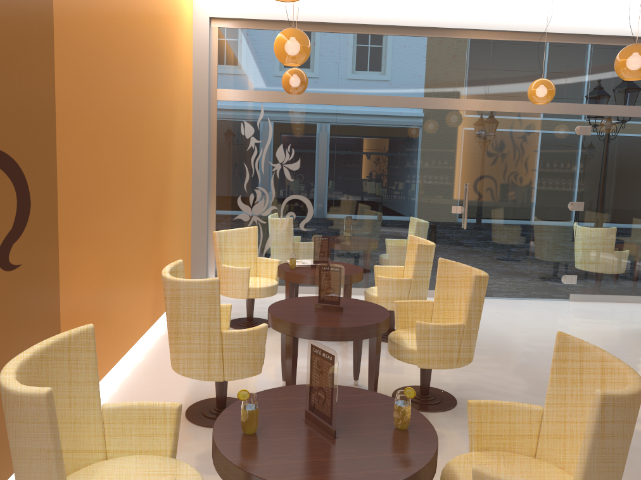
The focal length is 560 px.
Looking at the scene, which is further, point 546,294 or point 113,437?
point 546,294

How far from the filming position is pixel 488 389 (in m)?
4.43

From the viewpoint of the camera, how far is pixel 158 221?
5562mm

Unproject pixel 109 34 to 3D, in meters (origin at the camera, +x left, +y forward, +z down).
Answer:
(1.51, 4.02, -1.48)

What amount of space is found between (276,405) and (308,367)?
0.91ft

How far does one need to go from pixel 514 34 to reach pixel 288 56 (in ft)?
13.4

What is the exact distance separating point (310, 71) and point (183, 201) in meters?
2.31

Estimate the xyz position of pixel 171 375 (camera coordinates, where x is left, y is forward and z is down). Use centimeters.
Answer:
(119, 449, 108)

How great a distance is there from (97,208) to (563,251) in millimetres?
6092

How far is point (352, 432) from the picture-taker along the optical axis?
7.12 ft

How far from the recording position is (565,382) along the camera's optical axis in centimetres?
239

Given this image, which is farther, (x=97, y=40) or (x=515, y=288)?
(x=515, y=288)

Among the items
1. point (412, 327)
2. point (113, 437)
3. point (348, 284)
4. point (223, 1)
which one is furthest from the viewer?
point (223, 1)

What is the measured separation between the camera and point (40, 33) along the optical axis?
2.97m

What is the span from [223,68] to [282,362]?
4313 mm

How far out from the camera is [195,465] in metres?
3.16

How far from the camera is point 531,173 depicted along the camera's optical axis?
7443mm

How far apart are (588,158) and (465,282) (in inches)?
168

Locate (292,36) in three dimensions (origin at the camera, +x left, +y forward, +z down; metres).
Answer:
(0.21, 4.35, -1.57)

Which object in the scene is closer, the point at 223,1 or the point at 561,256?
the point at 223,1

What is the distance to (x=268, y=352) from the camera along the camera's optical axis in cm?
512

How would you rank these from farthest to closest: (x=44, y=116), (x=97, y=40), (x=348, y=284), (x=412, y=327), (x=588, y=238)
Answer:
(x=588, y=238) > (x=348, y=284) > (x=412, y=327) > (x=97, y=40) > (x=44, y=116)

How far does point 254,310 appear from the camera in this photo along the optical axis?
660 cm
